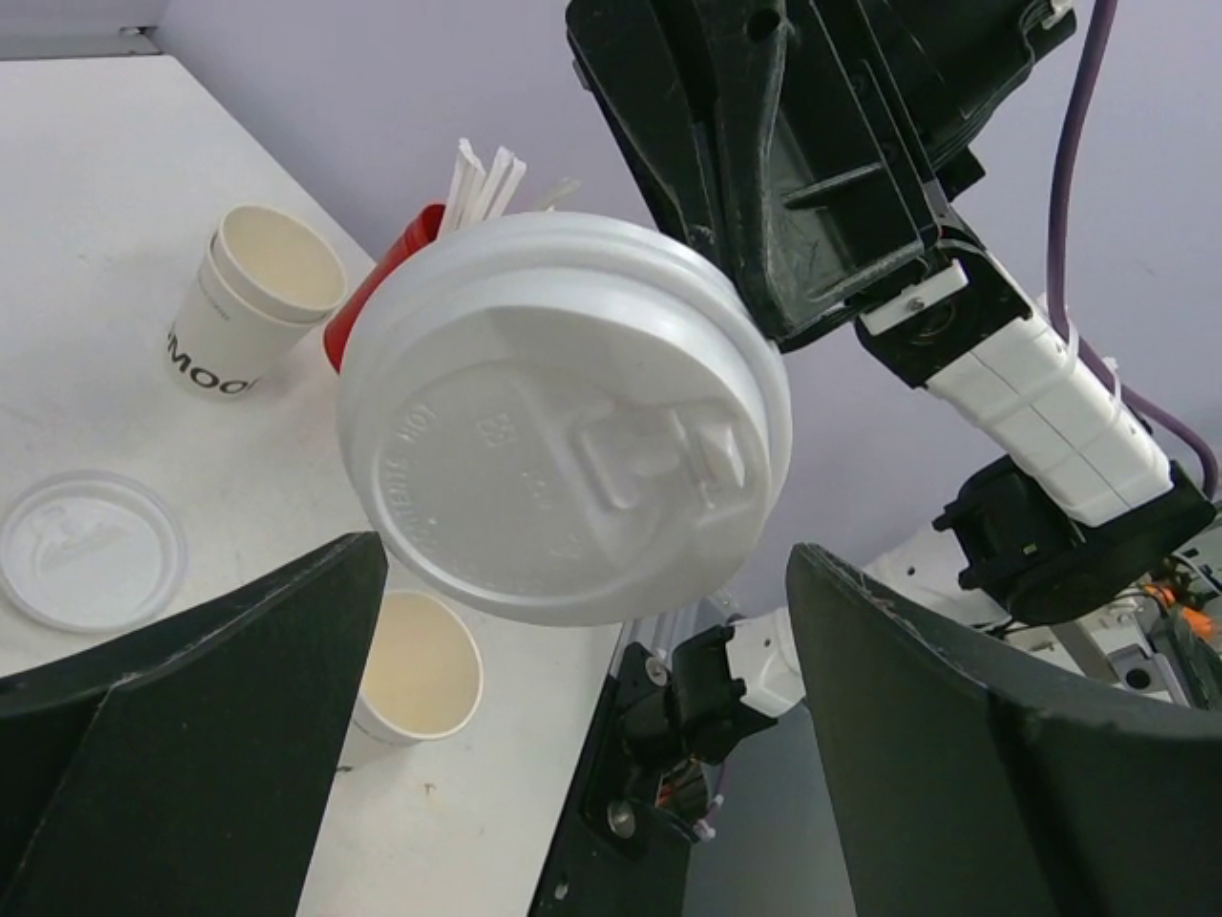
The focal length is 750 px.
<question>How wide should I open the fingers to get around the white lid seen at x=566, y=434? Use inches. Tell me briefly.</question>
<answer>The white lid seen at x=566, y=434 measures 3.2 inches across.</answer>
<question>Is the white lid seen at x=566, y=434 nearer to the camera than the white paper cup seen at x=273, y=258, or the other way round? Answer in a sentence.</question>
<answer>When the white paper cup seen at x=273, y=258 and the white lid seen at x=566, y=434 are compared by distance to the camera, the closer is the white lid.</answer>
